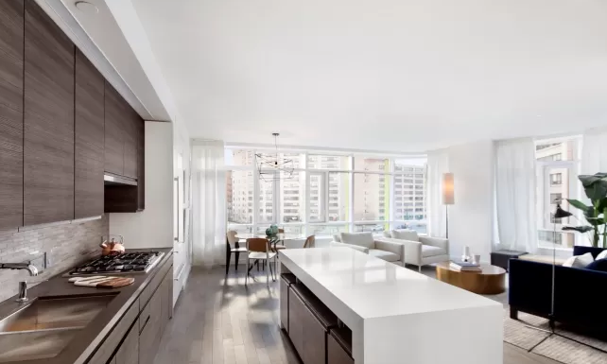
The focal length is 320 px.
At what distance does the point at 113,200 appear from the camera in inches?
126

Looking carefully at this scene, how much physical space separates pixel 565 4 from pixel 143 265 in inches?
134

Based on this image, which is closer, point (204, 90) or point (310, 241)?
point (204, 90)

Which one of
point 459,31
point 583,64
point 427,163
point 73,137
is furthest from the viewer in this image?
point 427,163

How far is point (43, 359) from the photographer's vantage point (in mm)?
1091

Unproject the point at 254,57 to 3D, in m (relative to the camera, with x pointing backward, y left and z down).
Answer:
(-2.62, 0.40, -1.02)

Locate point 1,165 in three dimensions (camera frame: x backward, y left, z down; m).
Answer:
(-1.10, 1.07, -0.06)

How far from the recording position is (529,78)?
10.4 feet

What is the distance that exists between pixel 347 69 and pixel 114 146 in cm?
206

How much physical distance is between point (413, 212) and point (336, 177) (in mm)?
2444

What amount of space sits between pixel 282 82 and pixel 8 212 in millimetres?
2493

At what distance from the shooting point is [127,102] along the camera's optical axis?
2900 mm

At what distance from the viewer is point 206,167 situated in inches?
249

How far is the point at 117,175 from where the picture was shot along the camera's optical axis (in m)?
2.58

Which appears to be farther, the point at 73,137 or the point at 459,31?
the point at 459,31

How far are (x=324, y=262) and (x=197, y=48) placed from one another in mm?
2001

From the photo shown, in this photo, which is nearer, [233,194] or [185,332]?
[185,332]

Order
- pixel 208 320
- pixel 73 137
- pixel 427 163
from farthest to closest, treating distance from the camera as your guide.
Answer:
pixel 427 163 → pixel 208 320 → pixel 73 137

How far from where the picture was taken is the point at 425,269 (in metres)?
6.23

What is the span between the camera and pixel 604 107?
4186 millimetres

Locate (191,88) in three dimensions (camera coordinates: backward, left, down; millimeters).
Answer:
(-3368, 1190, -989)

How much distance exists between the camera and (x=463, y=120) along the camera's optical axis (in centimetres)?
486

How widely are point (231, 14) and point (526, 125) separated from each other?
16.6 ft
